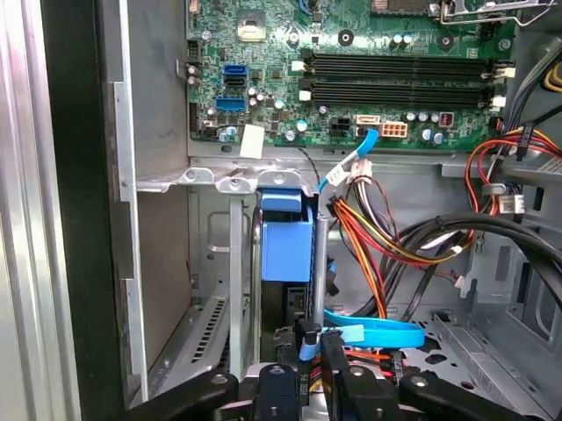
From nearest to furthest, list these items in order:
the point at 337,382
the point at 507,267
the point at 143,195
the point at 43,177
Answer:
the point at 337,382 → the point at 143,195 → the point at 507,267 → the point at 43,177

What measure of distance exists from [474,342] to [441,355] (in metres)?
0.045

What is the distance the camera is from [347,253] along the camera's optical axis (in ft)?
1.019

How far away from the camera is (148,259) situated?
217 mm

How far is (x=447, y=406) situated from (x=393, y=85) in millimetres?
230

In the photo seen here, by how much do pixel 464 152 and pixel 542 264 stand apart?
0.379 feet

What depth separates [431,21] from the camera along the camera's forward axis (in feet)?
0.853

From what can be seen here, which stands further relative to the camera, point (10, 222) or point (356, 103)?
point (10, 222)

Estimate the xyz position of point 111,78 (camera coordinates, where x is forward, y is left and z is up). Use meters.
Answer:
(0.127, 0.062, 0.050)

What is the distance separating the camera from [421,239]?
0.829ft

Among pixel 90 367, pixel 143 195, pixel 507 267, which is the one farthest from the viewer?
pixel 507 267

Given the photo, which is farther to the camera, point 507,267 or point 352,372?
point 507,267

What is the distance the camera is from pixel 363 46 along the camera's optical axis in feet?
0.868

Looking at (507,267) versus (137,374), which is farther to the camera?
(507,267)

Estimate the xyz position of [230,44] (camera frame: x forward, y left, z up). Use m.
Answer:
(0.266, 0.039, 0.132)

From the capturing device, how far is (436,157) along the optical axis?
288 millimetres

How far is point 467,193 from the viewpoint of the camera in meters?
0.274

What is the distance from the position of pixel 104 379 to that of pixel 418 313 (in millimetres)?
270

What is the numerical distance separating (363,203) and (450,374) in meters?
0.136

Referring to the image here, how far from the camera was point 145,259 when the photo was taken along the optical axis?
21.2 cm

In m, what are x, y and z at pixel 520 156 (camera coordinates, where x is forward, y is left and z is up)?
(0.241, -0.168, 0.041)

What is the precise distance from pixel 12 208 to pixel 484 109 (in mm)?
415

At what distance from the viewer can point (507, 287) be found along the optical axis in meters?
0.254
